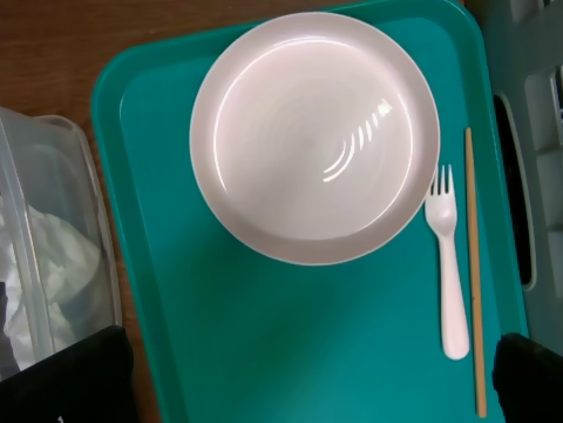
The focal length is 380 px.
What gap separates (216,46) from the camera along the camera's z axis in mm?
299

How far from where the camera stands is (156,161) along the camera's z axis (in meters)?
0.313

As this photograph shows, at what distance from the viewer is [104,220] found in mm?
312

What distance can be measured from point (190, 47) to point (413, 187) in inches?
7.95

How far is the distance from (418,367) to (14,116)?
1.100 ft

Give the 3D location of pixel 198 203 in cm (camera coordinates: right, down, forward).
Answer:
(-6.5, -0.6, 31.3)

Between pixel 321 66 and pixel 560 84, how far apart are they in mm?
160

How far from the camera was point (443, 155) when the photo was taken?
294mm

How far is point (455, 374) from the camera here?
11.99 inches

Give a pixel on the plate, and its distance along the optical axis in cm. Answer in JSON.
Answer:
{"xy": [316, 135], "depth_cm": 29.6}

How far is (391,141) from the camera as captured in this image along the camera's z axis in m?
0.290

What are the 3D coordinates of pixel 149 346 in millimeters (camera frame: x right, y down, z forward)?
(-104, 107, 313)

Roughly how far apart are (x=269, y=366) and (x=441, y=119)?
0.245 m

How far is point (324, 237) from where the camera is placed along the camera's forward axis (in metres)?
0.300

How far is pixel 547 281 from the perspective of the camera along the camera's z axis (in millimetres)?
254

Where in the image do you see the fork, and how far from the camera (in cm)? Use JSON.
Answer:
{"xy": [450, 270], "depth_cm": 29.1}

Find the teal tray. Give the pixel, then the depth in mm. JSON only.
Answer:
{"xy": [174, 342], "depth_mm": 321}

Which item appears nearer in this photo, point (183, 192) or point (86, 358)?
point (86, 358)

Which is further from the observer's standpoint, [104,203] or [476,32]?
[104,203]

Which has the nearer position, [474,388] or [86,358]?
[86,358]
